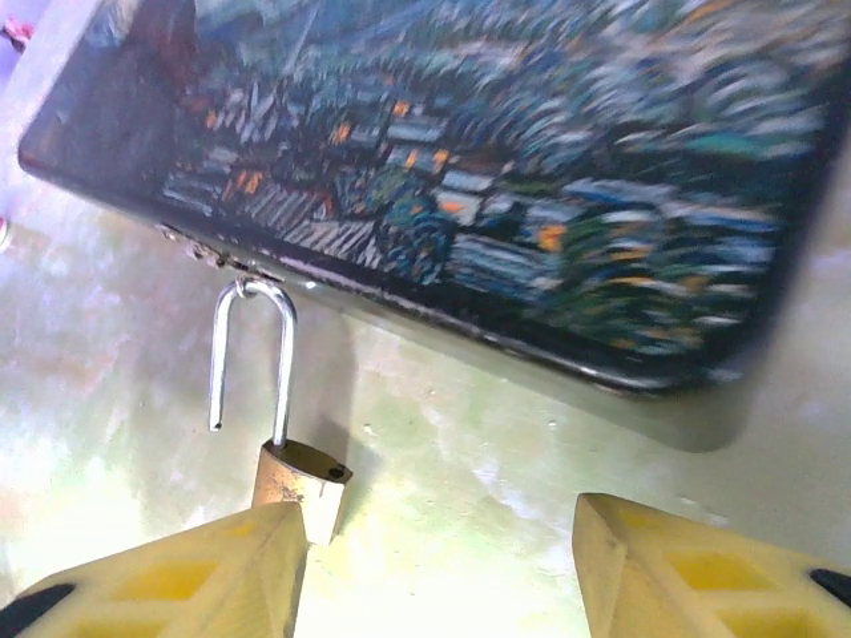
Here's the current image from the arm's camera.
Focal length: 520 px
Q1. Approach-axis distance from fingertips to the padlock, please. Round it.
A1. 6 cm.

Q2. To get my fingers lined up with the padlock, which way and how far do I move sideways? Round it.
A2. Left 4 cm.

